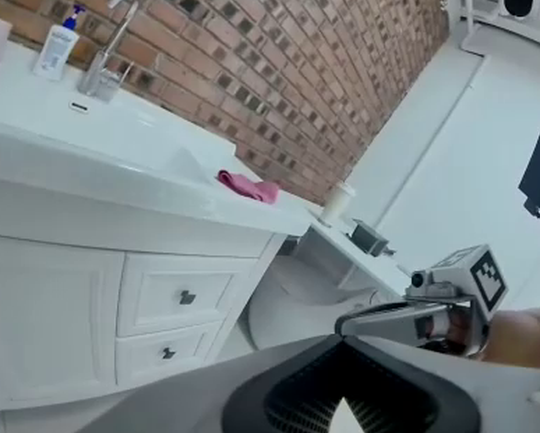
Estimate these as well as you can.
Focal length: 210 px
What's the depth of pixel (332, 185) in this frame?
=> 1.652 metres
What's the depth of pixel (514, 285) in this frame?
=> 0.705 metres
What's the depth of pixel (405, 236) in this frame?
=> 1.290 metres
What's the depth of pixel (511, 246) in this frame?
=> 0.770 metres
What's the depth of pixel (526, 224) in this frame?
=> 0.714 metres
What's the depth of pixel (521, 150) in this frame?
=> 0.793 metres
